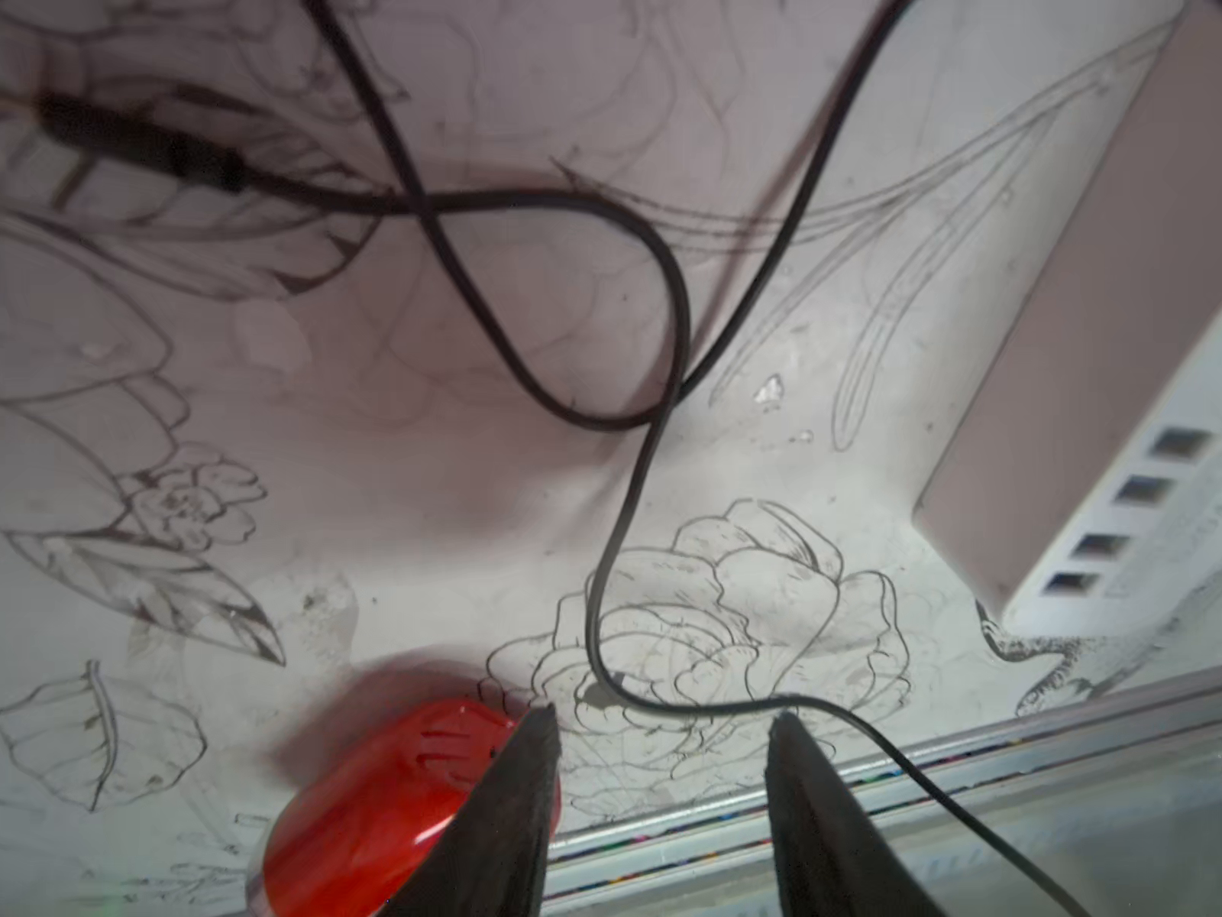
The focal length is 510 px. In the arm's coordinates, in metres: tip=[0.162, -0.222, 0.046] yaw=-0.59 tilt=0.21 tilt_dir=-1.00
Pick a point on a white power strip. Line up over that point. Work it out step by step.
White power strip: at (1145, 434)
Where the gripper would land: (636, 584)
Error right in the picture: about 0.083 m
Error up in the picture: about 0.050 m
Picture right, in the arm's axes = (cos(yaw), sin(yaw)) = (cos(-0.59), sin(-0.59)) = (0.831, -0.556)
Picture up, in the arm's axes = (-sin(yaw), cos(yaw)) = (0.556, 0.831)
Move = error right * picture right + error up * picture up = 0.083 * (0.831, -0.556) + 0.050 * (0.556, 0.831) = (0.097, -0.005) m
Target = tip + move = (0.162, -0.222) + (0.097, -0.005) = (0.259, -0.227) m
Distance to move = sqrt(0.097^2 + (-0.005)^2) = 0.097 m
Already lined up (within 0.02 m)? 0.097 >= 0.02, so no
